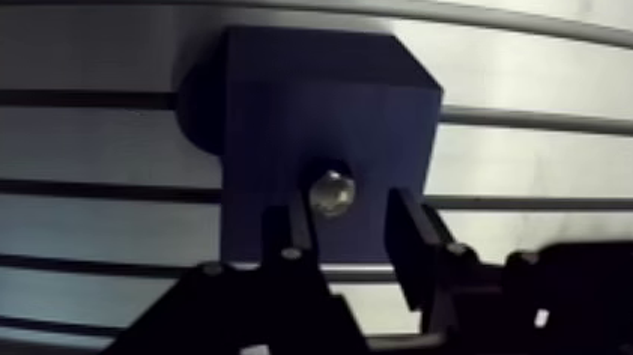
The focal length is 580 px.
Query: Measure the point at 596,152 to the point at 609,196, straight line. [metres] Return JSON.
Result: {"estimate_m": 0.035}
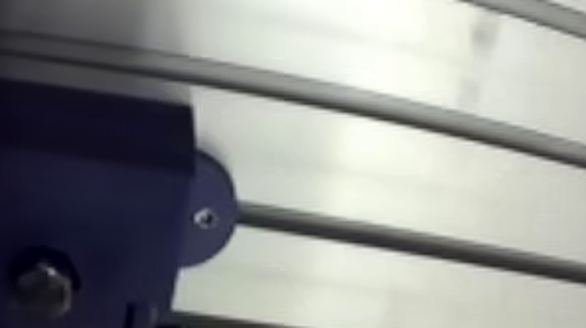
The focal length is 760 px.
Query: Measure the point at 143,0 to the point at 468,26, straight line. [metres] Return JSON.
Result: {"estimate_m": 0.116}
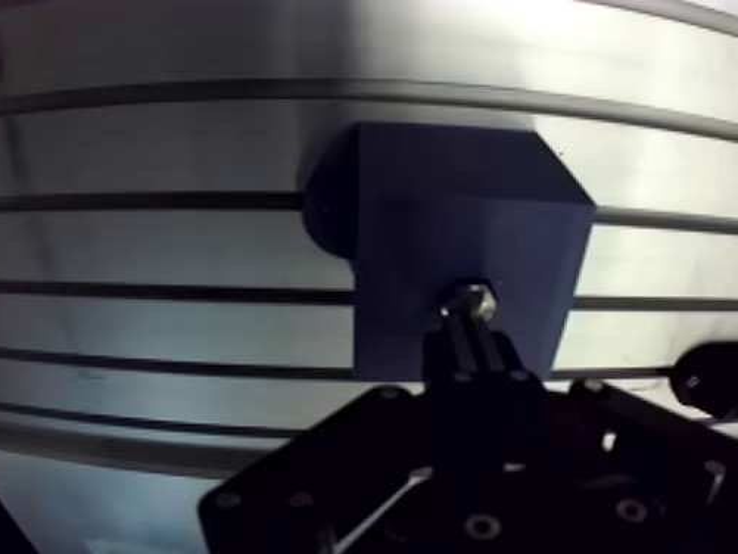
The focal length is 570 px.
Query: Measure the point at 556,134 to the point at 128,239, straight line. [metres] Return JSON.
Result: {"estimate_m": 0.197}
